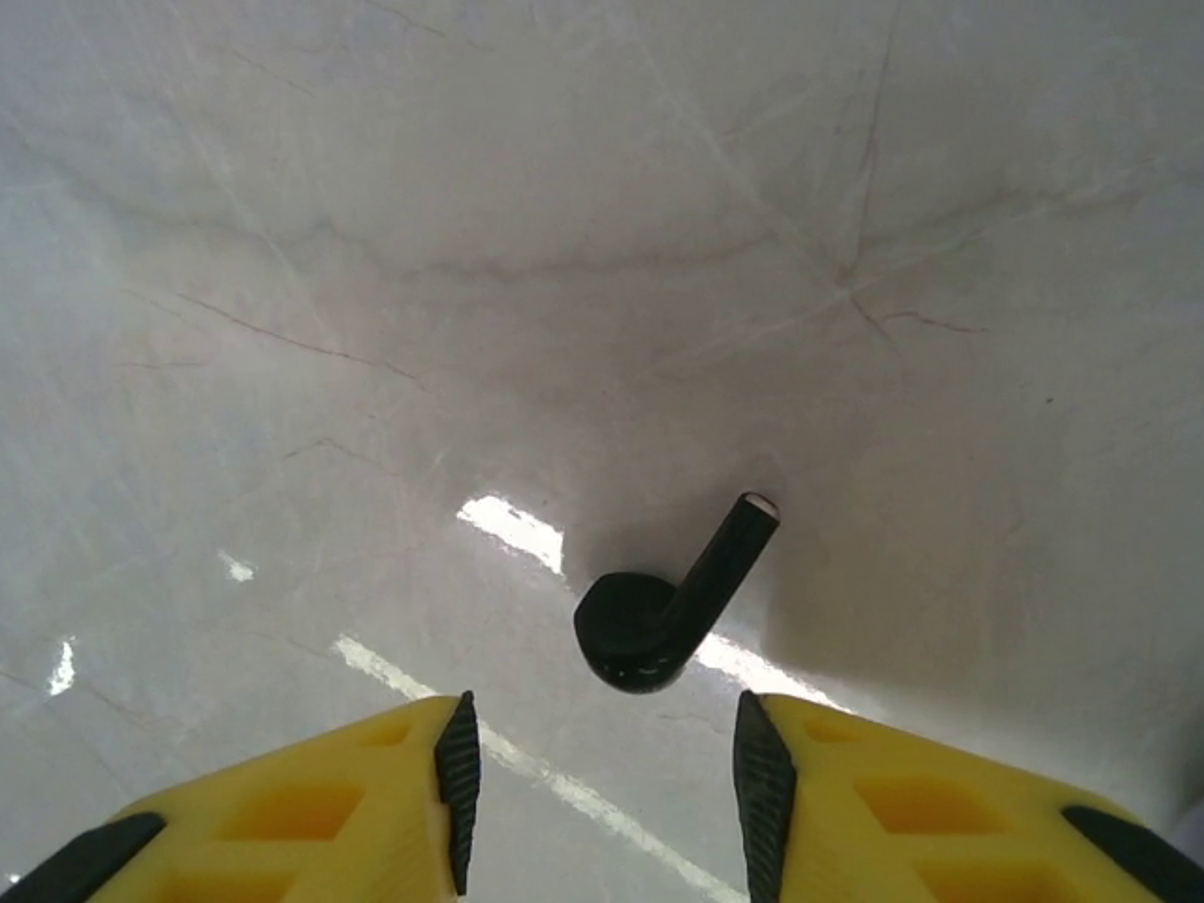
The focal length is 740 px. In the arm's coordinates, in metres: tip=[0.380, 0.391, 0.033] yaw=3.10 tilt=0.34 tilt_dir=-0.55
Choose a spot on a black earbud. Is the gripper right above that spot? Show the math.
Black earbud: pixel (666, 608)
Spot straight below the gripper: (621, 697)
Offset right in the picture ≈ 0.004 m
Offset up in the picture ≈ 0.013 m
Picture right, in the arm's axes = (cos(yaw), sin(yaw)) = (cos(3.10), sin(3.10)) = (-0.999, 0.042)
Picture up, in the arm's axes = (-sin(yaw), cos(yaw)) = (-0.042, -0.999)
Move = offset right × picture right + offset up × picture up = 0.004 × (-0.999, 0.042) + 0.013 × (-0.042, -0.999) = (-0.005, -0.013) m
New position = tip + move = (0.380, 0.391) + (-0.005, -0.013) = (0.375, 0.378) m
Distance to move = √((-0.005)² + (-0.013)²) = 0.014 m
Lined up (within 0.02 m)? 0.014 < 0.02, so yes
